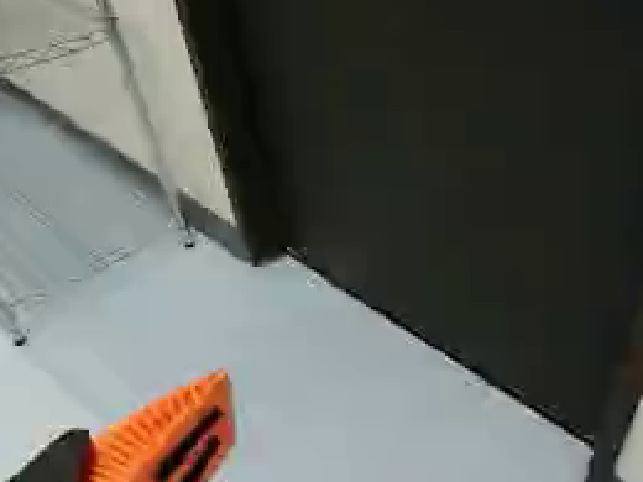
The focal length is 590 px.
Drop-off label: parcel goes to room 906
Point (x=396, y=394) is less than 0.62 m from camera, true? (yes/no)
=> No
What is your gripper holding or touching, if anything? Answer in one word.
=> Nothing
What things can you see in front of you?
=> I can see a dark door, a pale wall, a wire rack, a light floor and an orange gripper finger.
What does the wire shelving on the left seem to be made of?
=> It seems to be made of metal.
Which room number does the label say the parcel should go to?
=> The label says the parcel should go to room 906.
